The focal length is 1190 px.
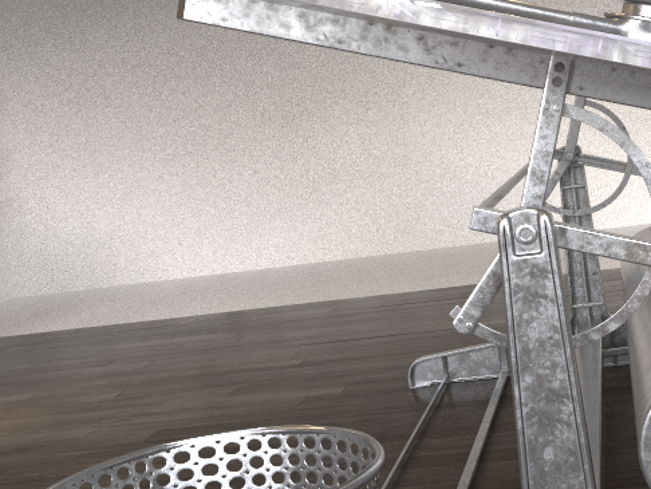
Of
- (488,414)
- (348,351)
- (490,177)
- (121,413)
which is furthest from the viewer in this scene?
(490,177)

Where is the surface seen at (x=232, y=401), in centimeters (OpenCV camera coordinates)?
(-25, 43, 331)

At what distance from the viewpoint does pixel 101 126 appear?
6.79m

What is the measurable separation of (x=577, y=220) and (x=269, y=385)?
3.40 feet

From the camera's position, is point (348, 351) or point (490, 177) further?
point (490, 177)

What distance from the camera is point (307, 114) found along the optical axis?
256 inches

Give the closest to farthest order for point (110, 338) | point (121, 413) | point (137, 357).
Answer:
point (121, 413)
point (137, 357)
point (110, 338)

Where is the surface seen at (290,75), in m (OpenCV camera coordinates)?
(-0.19, -0.92, 6.50)

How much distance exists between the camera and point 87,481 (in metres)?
1.29

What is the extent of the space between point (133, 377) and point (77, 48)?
10.9 feet

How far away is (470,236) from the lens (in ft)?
20.9

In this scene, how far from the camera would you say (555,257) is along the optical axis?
50.7 inches

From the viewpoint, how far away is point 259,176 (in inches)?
260

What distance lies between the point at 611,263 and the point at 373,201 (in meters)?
1.87

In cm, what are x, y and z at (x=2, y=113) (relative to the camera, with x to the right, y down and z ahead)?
(-181, -74, 691)

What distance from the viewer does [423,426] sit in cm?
271

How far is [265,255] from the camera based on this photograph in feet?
21.9

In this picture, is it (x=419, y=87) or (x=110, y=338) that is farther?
(x=419, y=87)

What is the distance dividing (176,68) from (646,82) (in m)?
5.52

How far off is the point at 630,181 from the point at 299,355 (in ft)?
9.69

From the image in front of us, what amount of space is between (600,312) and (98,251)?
436 centimetres

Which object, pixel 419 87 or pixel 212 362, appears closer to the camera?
pixel 212 362

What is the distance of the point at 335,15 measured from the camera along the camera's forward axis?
1.38 meters
